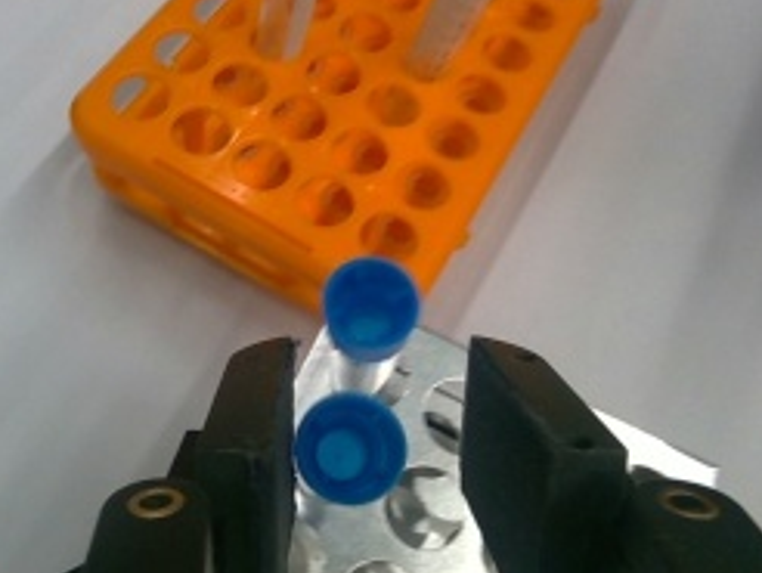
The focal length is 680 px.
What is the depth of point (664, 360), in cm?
25.3
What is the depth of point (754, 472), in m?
0.241
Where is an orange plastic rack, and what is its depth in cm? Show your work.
Pixel: (317, 159)
Edge pixels: (82, 144), (512, 144)
Size in the image = 512 − 82 = 430 px
Real size ≈ 13.6 cm
Depth = focal length × real size ÷ size in the image = 680 × 13.6 ÷ 430 = 21.5 cm
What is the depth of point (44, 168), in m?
0.251
